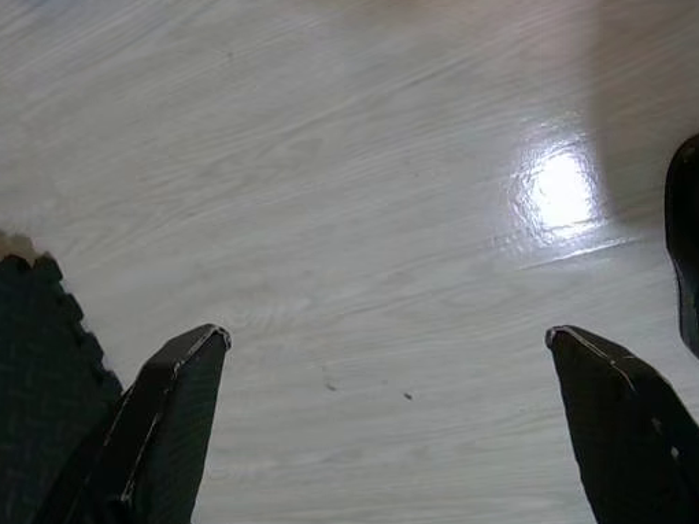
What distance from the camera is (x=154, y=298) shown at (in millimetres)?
656

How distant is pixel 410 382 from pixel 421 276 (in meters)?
0.125

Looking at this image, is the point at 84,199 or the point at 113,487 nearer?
the point at 113,487

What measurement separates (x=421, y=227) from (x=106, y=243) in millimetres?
365

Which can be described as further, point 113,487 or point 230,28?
point 230,28

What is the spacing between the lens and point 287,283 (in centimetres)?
59.9

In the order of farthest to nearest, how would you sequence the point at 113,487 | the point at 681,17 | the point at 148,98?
the point at 148,98 > the point at 681,17 > the point at 113,487

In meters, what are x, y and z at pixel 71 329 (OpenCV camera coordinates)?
(-0.352, 0.086, 0.707)

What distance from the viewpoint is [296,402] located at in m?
0.656

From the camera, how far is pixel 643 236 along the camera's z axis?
489 mm

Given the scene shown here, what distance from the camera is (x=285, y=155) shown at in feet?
1.760

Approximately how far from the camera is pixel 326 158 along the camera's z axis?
20.75 inches

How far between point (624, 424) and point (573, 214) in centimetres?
45.2

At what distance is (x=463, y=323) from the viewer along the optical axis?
22.17 inches

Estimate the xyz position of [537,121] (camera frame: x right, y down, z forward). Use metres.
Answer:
(0.160, -0.120, 0.474)

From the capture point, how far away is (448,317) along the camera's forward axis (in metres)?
0.565

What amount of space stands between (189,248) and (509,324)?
347mm

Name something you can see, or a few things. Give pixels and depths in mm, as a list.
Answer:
- pale wooden floor (357, 151): 518 mm
